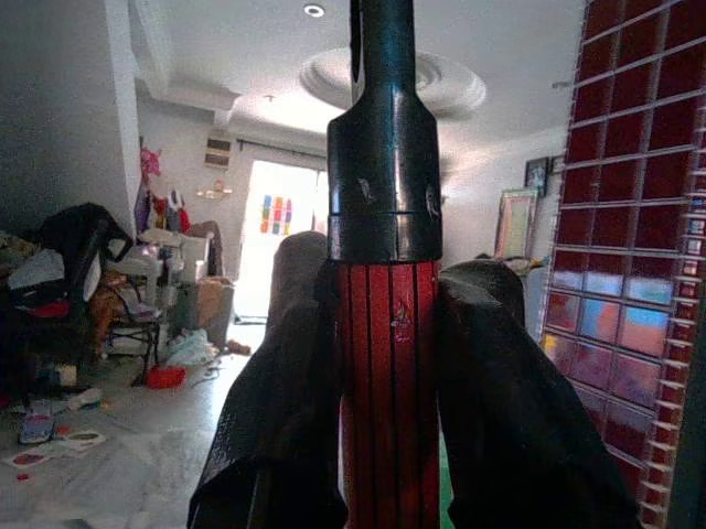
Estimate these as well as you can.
How far off is the point at (617, 384) from whoever took this picture? No need to be exact.
Answer:
44 cm.
Does the point at (275, 300) fall at a range of less than 20 cm from the camera?
Answer:
Yep.
Give me the depth of the point at (632, 288). No need to be exact.
Answer:
44 cm.
Depth of the point at (402, 496) from the viewer? No need to be exact.
Answer:
9 cm.
Give the depth of the point at (505, 351) relative to the camera. No need to be exact.
Answer:
7 cm.
Along the viewing direction, how far away is the point at (432, 450)? No need to be exact.
Answer:
9 cm.
